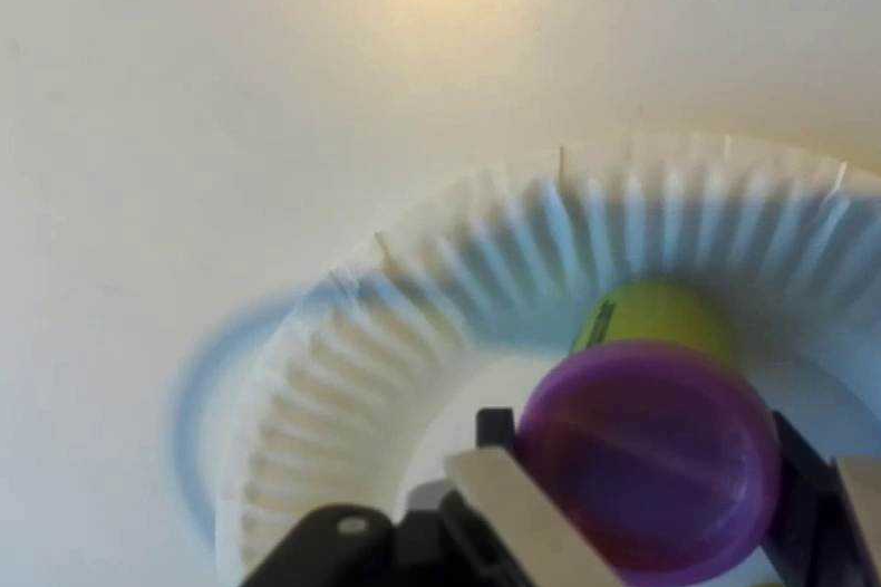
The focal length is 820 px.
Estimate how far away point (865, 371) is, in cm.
19.3
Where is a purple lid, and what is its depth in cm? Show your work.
Pixel: (652, 463)
Opposite edges: (573, 354), (750, 553)
Span in the image = √((750 − 573)² + (553 − 354)²) = 266 px
True span ≈ 4.8 cm
Distance from the camera = focal length × true span / span in the image = 820 × 4.8 / 266 = 14.8 cm
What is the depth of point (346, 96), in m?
0.195
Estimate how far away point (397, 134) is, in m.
0.196
